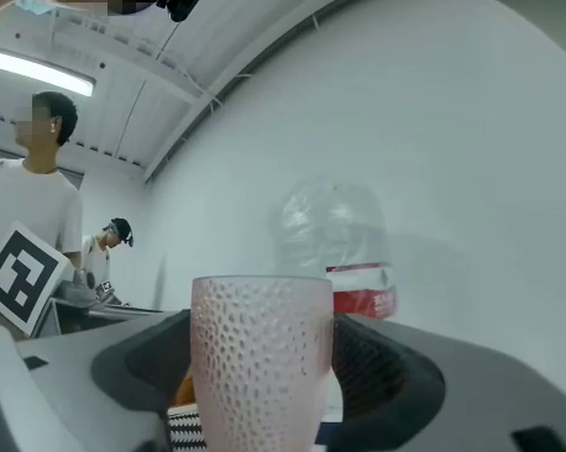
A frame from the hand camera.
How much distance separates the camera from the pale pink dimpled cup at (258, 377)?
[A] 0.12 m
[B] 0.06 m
B
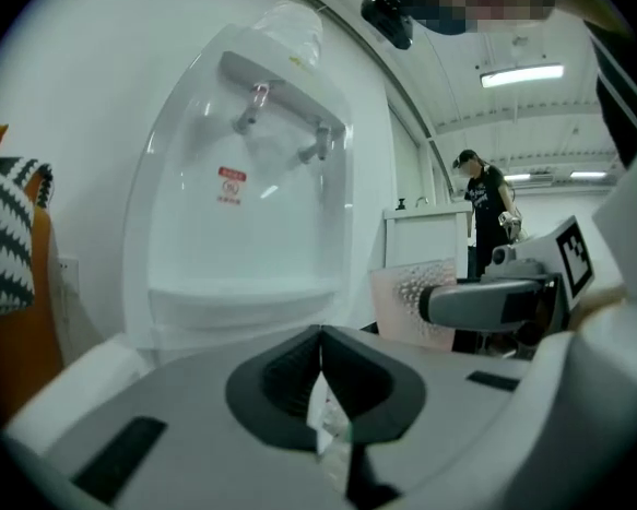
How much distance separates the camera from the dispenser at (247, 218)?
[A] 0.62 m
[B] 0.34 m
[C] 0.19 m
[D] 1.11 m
C
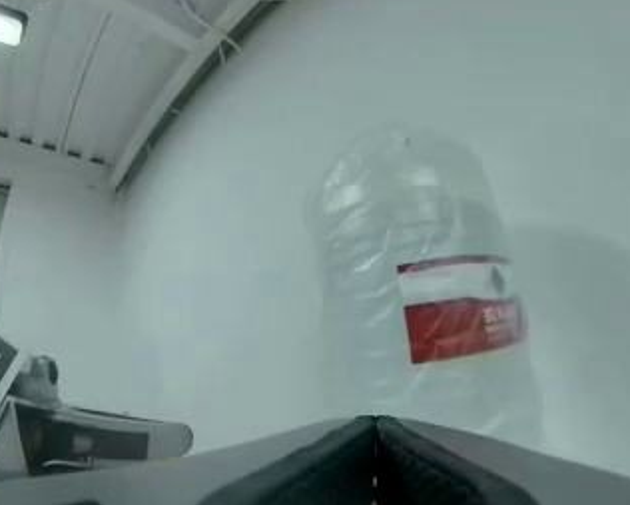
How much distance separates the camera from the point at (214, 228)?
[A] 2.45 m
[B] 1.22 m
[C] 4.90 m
B
